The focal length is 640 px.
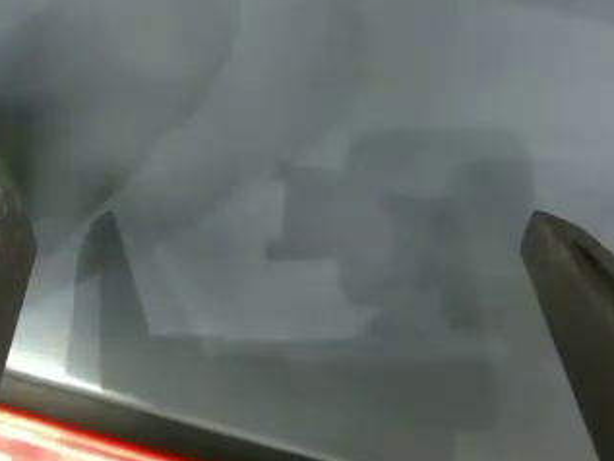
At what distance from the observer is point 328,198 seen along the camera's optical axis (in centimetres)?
17.7

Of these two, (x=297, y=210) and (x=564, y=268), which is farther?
(x=297, y=210)

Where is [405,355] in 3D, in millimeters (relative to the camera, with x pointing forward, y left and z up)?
(167, -25, -32)

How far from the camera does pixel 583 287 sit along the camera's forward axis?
111 millimetres

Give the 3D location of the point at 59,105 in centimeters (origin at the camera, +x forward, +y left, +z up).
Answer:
(17.3, 7.0, 3.5)

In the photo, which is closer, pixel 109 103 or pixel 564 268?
pixel 564 268

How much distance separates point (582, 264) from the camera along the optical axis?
11.5 centimetres

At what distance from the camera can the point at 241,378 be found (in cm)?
15.9

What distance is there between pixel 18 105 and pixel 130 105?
0.032 m

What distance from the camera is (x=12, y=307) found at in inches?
4.46

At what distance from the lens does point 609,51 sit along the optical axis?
0.202m

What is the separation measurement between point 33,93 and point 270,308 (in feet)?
0.296

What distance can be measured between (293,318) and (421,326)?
0.034 meters

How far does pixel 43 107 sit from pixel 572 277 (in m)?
0.139

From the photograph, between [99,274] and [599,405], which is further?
[99,274]

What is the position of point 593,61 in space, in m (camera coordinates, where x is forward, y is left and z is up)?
(0.201, -0.083, 0.050)

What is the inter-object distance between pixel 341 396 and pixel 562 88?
0.111 m

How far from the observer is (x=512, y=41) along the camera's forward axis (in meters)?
0.198

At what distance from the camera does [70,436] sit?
0.500 feet

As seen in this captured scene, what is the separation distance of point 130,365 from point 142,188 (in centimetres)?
4.8

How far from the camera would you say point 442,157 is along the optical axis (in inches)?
7.29
